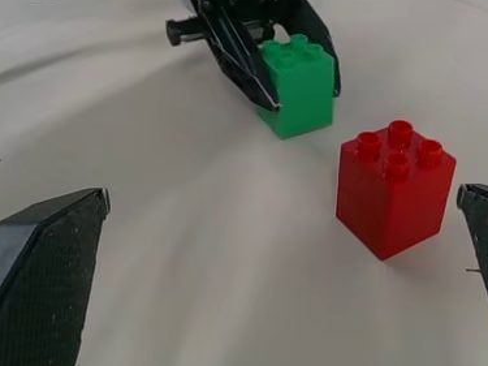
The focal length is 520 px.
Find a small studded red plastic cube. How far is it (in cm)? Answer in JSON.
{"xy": [394, 172], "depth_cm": 17.8}
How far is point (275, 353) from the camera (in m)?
0.168
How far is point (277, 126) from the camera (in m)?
0.265
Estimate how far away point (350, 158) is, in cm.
19.3
